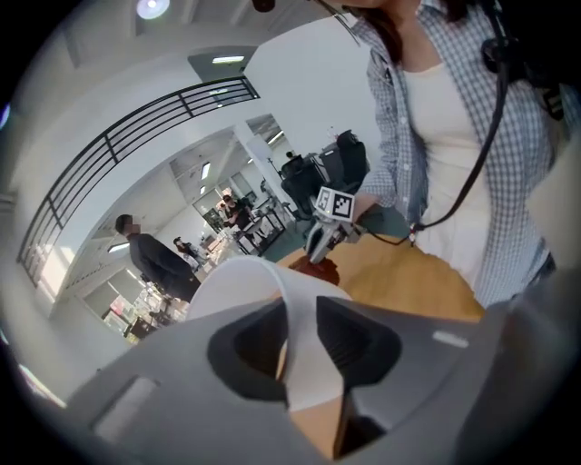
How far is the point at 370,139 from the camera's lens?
1644 mm

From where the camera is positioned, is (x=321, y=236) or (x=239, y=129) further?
(x=239, y=129)

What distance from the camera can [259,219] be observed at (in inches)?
101.57

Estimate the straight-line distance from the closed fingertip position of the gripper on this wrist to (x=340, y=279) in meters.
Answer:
0.414

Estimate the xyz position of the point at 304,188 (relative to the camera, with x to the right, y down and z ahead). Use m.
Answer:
(0.105, -0.514, 1.597)

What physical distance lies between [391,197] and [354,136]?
1.180 meters

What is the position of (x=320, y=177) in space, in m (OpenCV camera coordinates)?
(0.314, -0.698, 1.694)

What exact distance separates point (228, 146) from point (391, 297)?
4.285 m

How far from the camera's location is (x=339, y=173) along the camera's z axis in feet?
5.961

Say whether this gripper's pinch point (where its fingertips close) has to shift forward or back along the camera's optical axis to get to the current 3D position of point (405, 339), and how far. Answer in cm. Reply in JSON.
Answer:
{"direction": "back", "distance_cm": 6.8}

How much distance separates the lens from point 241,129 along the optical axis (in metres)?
2.054

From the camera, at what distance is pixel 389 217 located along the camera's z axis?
149.4 centimetres

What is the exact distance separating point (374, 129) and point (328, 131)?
75.0cm

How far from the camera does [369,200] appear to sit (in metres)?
0.347

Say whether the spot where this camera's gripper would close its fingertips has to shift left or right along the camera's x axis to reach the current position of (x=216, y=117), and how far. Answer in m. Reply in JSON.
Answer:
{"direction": "left", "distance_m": 1.372}

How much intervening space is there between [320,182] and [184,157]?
9.099 ft

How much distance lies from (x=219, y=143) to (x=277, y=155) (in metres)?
2.591

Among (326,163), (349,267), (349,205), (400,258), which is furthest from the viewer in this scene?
(326,163)

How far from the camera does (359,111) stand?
144.6 centimetres

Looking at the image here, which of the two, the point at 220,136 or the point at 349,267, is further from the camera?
the point at 220,136

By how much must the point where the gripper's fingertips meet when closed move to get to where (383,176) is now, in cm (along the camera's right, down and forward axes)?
(23.9, -20.7, 22.1)

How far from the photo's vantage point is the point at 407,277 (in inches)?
13.19

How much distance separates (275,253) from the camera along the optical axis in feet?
7.759

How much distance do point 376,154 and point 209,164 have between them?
11.402 ft

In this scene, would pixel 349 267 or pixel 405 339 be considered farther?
pixel 349 267

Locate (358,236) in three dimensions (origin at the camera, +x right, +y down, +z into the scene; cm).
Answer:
(17.0, 1.5, 35.4)

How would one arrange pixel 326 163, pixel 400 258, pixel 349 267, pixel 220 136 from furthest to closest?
pixel 220 136 → pixel 326 163 → pixel 349 267 → pixel 400 258
